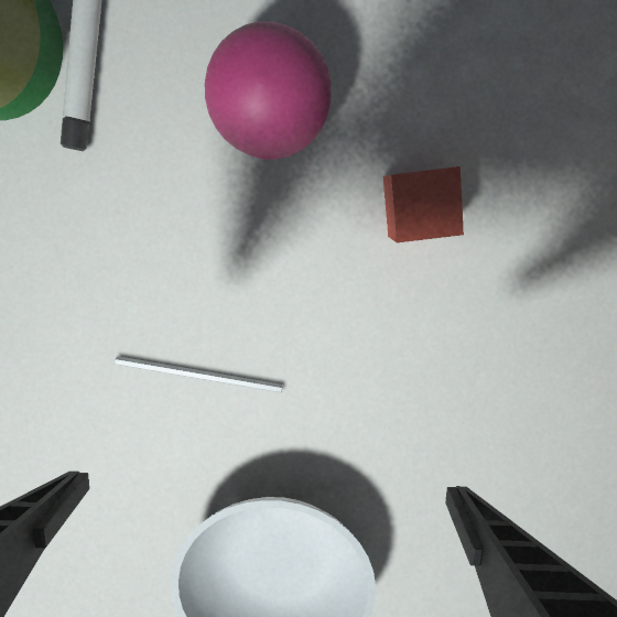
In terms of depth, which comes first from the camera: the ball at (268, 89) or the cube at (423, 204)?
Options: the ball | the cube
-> the ball
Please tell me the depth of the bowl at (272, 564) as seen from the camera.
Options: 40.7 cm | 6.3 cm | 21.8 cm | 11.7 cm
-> 21.8 cm
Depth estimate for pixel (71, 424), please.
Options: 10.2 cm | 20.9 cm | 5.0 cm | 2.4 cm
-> 20.9 cm
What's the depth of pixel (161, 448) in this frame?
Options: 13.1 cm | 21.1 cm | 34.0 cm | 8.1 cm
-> 21.1 cm
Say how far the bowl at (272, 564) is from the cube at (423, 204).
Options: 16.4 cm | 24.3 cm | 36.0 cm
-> 16.4 cm
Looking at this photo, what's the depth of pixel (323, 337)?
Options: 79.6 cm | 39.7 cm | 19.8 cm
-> 19.8 cm
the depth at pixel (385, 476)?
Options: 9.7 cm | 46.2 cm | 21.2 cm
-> 21.2 cm
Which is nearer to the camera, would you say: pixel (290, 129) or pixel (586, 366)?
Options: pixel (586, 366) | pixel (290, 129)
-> pixel (290, 129)
